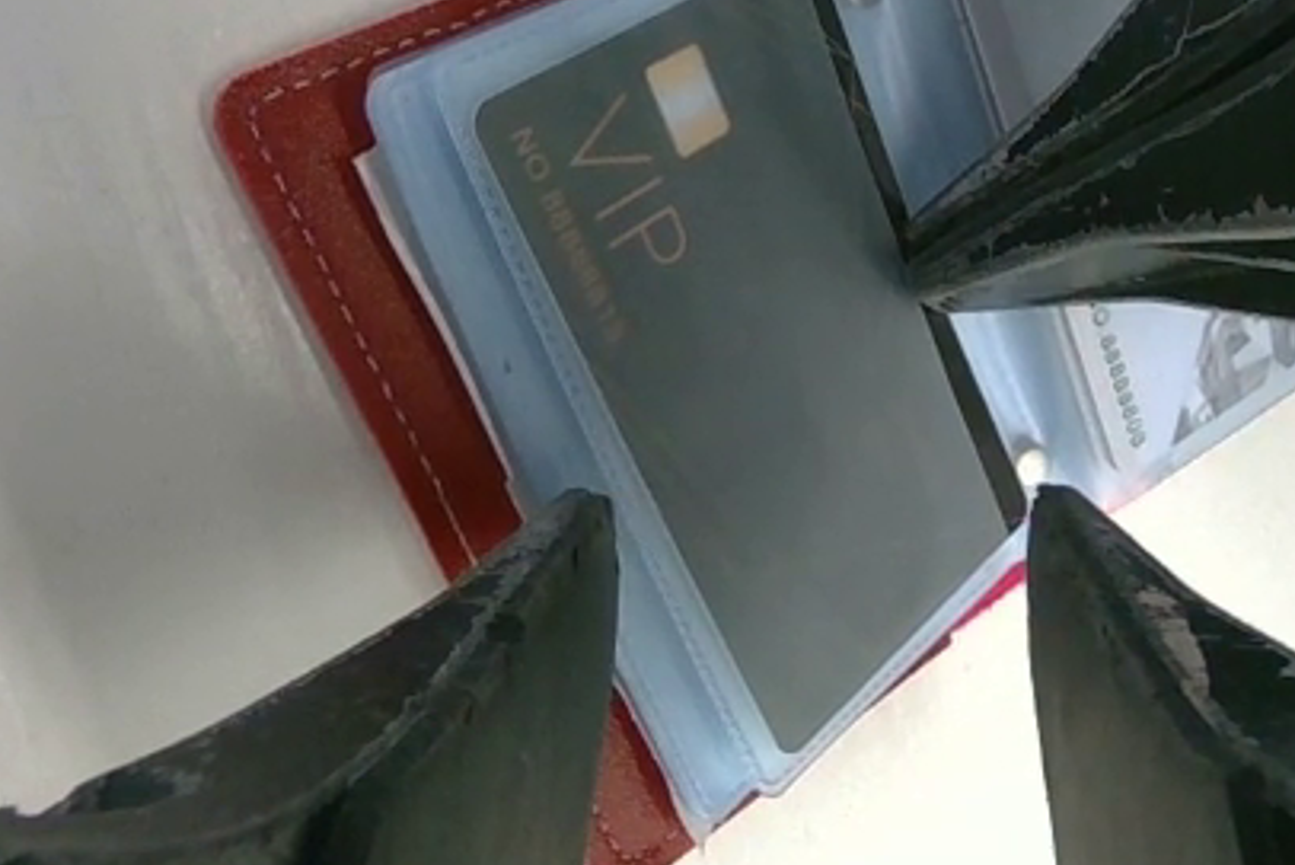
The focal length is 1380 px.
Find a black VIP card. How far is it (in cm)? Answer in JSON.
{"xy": [677, 151], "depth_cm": 16.0}
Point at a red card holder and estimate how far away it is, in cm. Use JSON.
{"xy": [291, 129], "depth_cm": 14.1}
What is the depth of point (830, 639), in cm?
17.6
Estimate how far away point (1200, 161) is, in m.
0.133
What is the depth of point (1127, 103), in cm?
14.2
